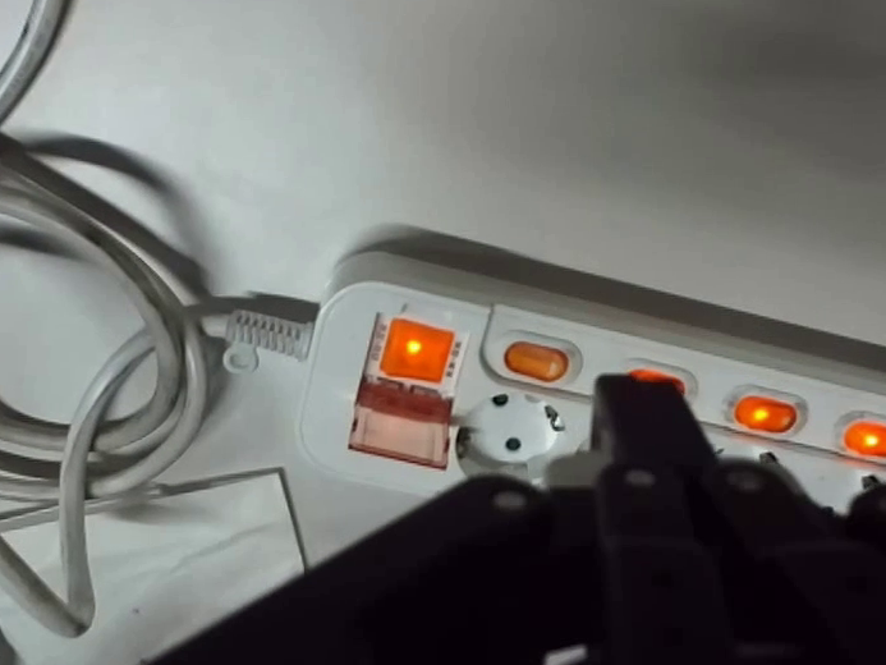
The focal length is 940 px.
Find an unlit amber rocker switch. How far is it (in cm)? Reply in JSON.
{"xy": [536, 361], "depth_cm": 31.7}
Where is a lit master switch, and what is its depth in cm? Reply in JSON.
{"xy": [417, 349], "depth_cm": 31.3}
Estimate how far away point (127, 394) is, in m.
0.354
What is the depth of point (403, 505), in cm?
37.6
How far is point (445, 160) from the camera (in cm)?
32.9
